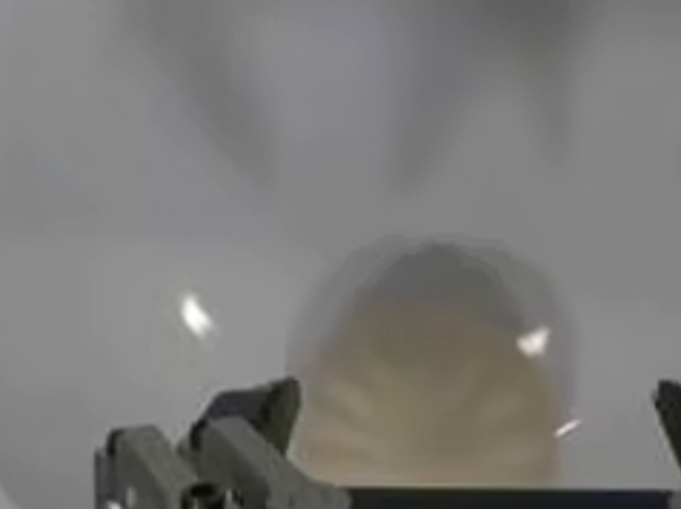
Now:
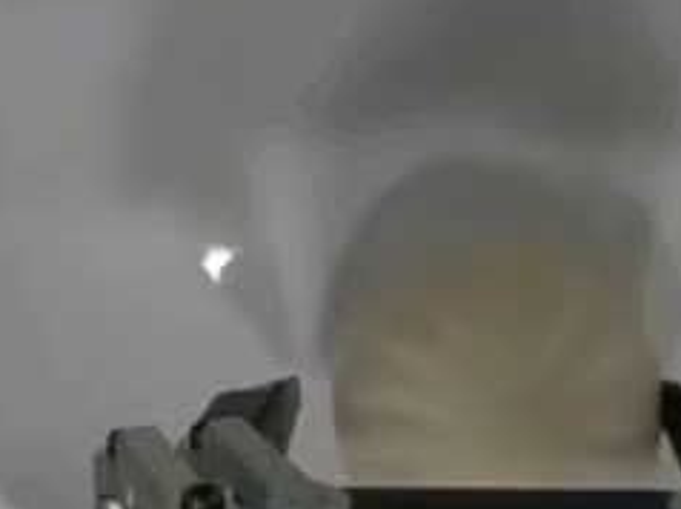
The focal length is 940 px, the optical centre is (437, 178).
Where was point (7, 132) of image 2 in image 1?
[29, 213]
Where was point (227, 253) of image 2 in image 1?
[205, 309]
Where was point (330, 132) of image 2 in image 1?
[289, 213]
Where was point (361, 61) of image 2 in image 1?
[315, 157]
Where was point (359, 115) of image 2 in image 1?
[312, 200]
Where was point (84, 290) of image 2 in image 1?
[87, 340]
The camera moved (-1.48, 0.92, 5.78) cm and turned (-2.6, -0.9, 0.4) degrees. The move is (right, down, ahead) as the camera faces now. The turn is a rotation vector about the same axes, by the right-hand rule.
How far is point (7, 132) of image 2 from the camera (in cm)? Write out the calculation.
Same point in image 1: (29, 213)
Lens distortion: small
With the camera's turn undone = (29, 213) rotated by (2.6, 0.9, -0.4) degrees = (47, 173)
Parallax in y = 173 − 132 = 41 px
Pixels from centre = 173 − 178 = -5 px
Depth = (focal length × move down − pixels from centre × move ahead) / parallax = (940 × 0.92 − (-5) × 5.78) / 41 = (864.8 − (-28.9)) / 41 = 893.7 / 41 = 21.8 cm
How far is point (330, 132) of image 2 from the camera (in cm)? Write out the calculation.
Same point in image 1: (289, 213)
Lens distortion: small
With the camera's turn undone = (289, 213) rotated by (2.6, 0.9, -0.4) degrees = (304, 171)
Parallax in y = 171 − 132 = 39 px
Pixels from centre = 171 − 178 = -7 px
Depth = (focal length × move down − pixels from centre × move ahead) / parallax = (940 × 0.92 − (-7) × 5.78) / 39 = (864.8 − (-40.46)) / 39 = 905.26 / 39 = 23.2 cm
